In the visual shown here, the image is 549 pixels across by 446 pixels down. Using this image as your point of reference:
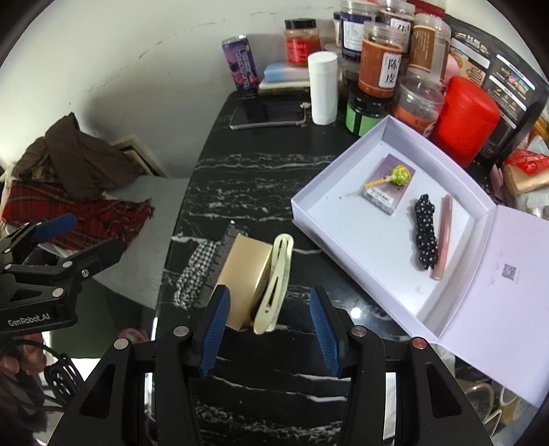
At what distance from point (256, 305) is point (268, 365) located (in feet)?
0.257

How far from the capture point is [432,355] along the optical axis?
0.175ft

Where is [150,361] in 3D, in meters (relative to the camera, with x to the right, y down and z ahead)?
(-0.047, 0.050, 0.062)

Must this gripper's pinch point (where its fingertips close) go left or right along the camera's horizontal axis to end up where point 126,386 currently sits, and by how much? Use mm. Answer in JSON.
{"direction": "left", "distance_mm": 49}

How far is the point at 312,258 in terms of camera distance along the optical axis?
25.2 centimetres

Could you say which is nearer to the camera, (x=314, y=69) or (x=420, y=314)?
(x=420, y=314)

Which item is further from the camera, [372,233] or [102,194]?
[102,194]

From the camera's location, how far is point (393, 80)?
203 millimetres

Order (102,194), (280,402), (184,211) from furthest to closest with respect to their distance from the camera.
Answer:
(102,194)
(184,211)
(280,402)

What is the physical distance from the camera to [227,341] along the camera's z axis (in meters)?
0.231

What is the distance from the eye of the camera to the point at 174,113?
0.519 m

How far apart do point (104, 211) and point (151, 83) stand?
1.565ft

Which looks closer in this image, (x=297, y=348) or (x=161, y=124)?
(x=297, y=348)

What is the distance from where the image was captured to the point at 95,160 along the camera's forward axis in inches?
20.76

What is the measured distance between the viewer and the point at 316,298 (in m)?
0.104

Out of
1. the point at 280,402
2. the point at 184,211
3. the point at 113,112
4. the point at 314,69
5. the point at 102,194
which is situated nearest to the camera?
the point at 280,402

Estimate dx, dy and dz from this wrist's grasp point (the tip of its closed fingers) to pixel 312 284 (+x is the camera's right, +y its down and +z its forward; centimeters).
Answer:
(4.8, 2.2, 11.1)

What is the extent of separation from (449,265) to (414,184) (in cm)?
13.1

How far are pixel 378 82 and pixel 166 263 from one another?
16.13 inches

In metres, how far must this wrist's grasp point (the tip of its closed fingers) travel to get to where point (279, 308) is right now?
0.107

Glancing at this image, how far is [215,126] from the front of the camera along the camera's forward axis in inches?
14.96

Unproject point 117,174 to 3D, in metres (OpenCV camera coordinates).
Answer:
(-0.565, -0.220, 0.611)

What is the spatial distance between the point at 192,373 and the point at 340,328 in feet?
0.202

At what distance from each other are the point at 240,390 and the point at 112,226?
719 mm

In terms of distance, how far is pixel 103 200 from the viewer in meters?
0.596

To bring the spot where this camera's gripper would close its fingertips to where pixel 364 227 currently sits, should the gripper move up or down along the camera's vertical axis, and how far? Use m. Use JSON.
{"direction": "up", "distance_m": 0.045}

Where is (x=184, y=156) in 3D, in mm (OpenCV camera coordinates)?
(-325, -294, 721)
